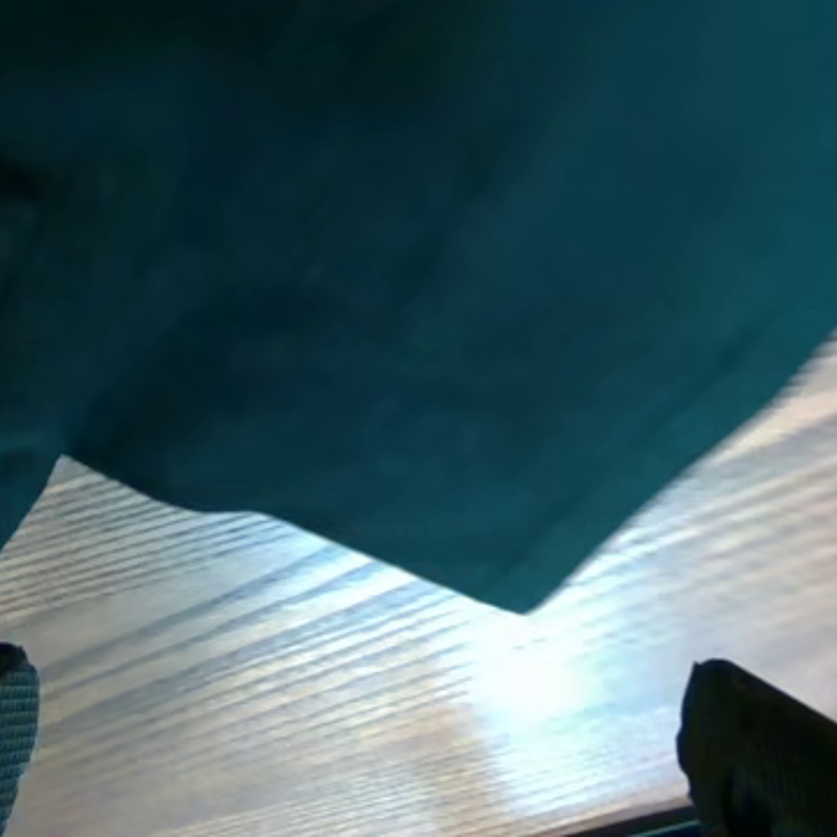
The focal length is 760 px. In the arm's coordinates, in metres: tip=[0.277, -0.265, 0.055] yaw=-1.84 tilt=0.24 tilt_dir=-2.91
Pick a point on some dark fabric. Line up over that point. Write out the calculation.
Dark fabric: at (377, 266)
Where the gripper would land: (321, 394)
Offset right in the image ≈ 0.010 m
Offset up in the image ≈ 0.027 m
Image right, in the arm's axes = (cos(yaw), sin(yaw)) = (cos(-1.84), sin(-1.84)) = (-0.266, -0.964)
Image up, in the arm's axes = (-sin(yaw), cos(yaw)) = (0.964, -0.266)
Move = offset right × image right + offset up × image up = 0.010 × (-0.266, -0.964) + 0.027 × (0.964, -0.266) = (0.023, -0.017) m
Goal = tip + move = (0.277, -0.265) + (0.023, -0.017) = (0.300, -0.282) m
Distance to move = √(0.023² + (-0.017)²) = 0.029 m
Lined up before moving (within 0.02 m)? 0.029 ≥ 0.02, so no
